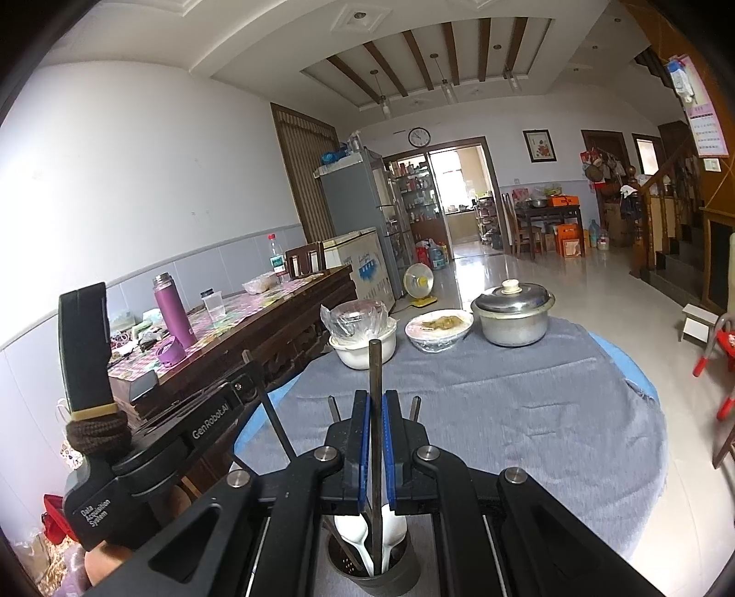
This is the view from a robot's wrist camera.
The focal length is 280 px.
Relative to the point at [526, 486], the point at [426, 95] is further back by 3.11 m.
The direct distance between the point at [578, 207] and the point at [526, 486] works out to 4.45 m.
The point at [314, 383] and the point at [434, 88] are 4.32 m apart.
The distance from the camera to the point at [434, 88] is 2.96 m.
